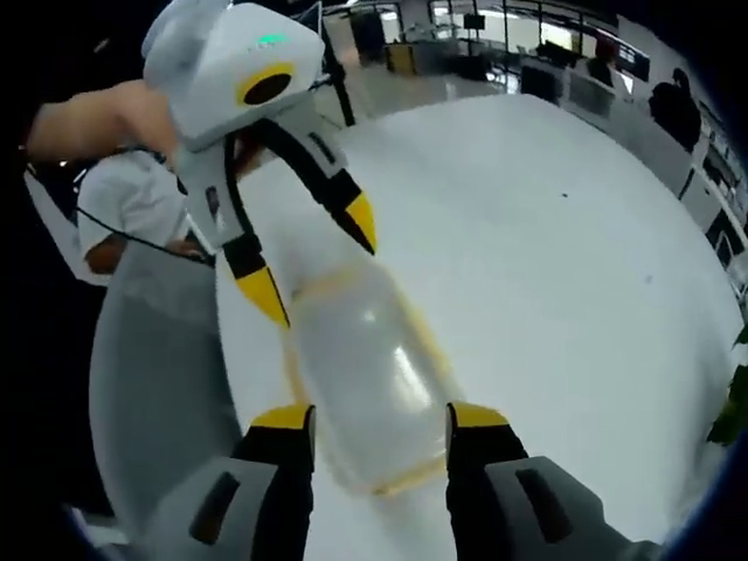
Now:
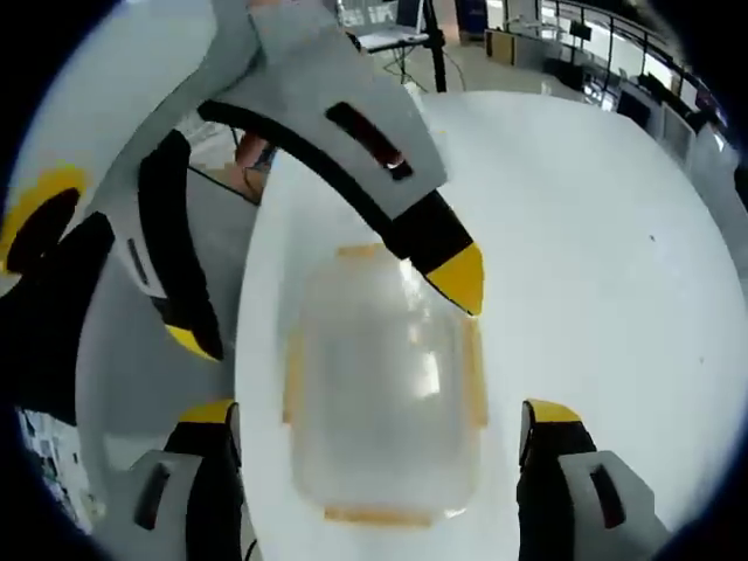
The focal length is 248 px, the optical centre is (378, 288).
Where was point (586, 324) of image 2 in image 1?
[521, 286]
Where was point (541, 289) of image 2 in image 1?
[473, 272]
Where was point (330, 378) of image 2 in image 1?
[322, 396]
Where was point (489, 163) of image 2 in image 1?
[404, 181]
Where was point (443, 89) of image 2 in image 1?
[352, 122]
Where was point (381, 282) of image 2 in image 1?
[340, 307]
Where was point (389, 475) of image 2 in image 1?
[400, 459]
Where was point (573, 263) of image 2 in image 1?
[496, 242]
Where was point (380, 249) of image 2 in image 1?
[331, 281]
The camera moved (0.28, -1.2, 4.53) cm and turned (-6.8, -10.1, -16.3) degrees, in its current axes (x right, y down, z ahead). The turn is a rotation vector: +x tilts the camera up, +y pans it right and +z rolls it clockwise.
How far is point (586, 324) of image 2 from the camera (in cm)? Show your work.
Same point in image 1: (521, 286)
Lens distortion: too large to triangulate
Estimated depth ≈ 17.8 cm
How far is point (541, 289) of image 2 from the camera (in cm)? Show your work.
Same point in image 1: (473, 272)
Lens distortion: too large to triangulate
Estimated depth ≈ 20.5 cm
